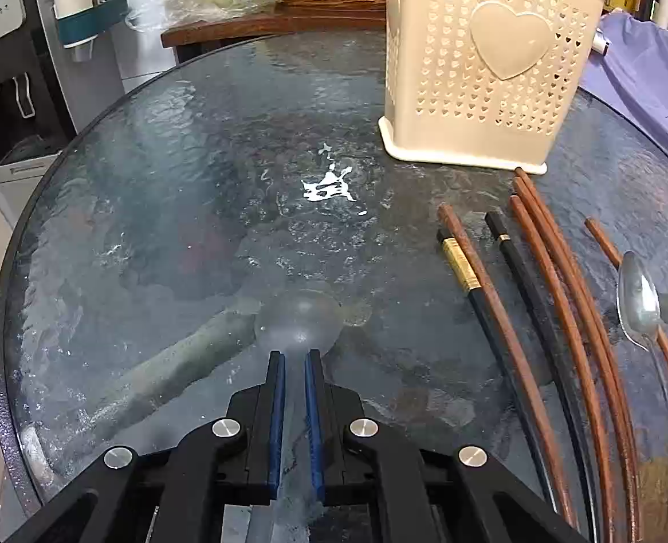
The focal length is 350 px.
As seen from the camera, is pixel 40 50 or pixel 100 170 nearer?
pixel 100 170

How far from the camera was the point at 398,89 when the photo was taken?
0.646ft

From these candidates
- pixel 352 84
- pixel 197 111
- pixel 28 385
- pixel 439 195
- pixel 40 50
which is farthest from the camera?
pixel 40 50

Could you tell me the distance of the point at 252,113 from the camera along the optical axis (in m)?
0.276

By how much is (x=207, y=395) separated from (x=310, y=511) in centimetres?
6.2

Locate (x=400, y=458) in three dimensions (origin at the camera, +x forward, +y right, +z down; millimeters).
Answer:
(70, 16, 42)

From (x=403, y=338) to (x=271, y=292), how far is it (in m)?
0.063

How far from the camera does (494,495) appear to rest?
0.056 metres

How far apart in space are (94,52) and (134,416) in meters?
0.831

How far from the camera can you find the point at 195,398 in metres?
0.128

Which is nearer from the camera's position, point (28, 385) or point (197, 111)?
point (28, 385)

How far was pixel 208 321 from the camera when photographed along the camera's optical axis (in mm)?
151

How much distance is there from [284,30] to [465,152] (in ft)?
1.916

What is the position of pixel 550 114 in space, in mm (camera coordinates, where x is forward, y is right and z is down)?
(194, 155, -108)

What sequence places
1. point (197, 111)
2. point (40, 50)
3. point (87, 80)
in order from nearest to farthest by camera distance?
1. point (197, 111)
2. point (40, 50)
3. point (87, 80)

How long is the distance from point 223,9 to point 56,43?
37.6 centimetres

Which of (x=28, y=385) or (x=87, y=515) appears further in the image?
(x=28, y=385)

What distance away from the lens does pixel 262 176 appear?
0.712ft

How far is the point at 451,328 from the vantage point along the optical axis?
5.99 inches

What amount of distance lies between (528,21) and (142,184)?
0.273m

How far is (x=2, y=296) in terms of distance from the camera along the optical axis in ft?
0.481

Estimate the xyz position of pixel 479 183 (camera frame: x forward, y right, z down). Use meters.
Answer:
(0.222, 0.101, -0.059)

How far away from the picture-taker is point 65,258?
0.171 metres
